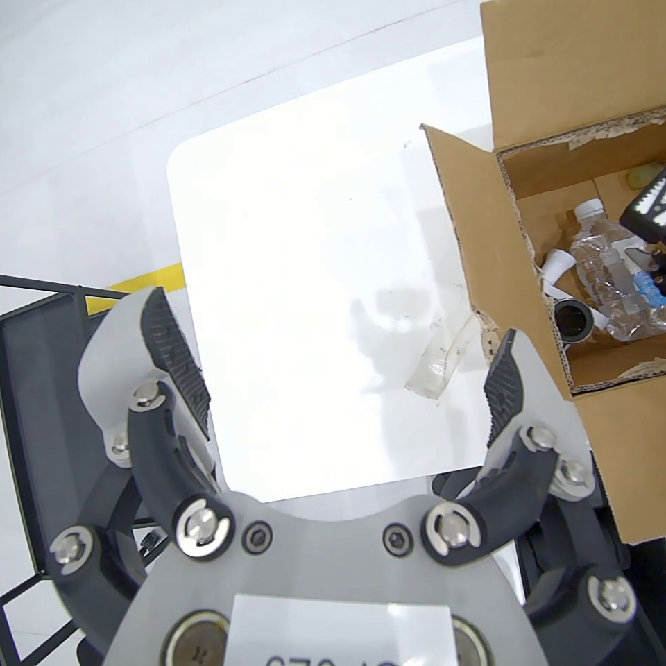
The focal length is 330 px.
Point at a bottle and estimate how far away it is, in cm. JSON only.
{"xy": [618, 285], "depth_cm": 38.0}
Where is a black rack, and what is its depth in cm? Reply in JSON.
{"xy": [54, 443], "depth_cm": 91.1}
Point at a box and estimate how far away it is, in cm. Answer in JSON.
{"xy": [612, 71], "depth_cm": 26.8}
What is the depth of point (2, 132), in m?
1.482
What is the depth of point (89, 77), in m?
1.401
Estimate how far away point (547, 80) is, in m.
0.275
